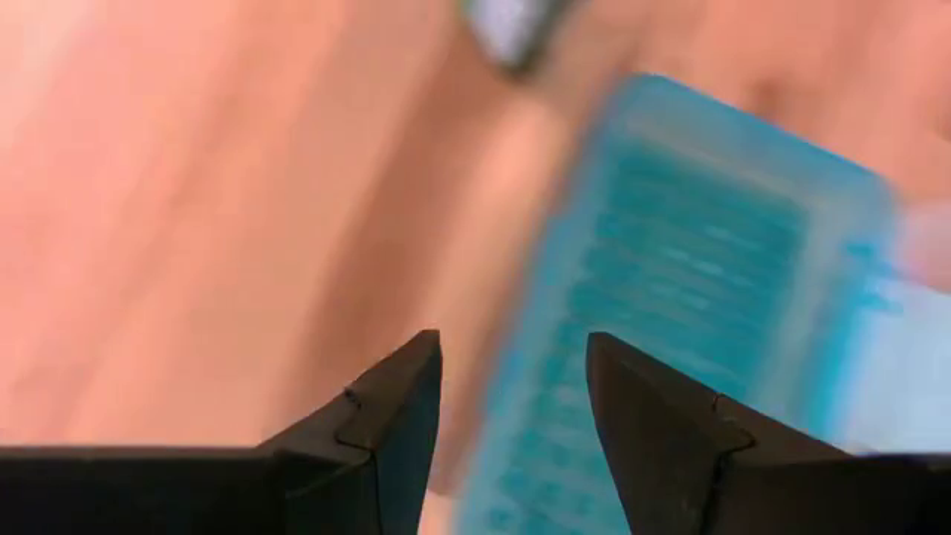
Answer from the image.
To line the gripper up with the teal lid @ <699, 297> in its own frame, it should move 95 millimeters to the right and 35 millimeters down.
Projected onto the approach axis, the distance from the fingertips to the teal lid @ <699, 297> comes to 116 millimeters.
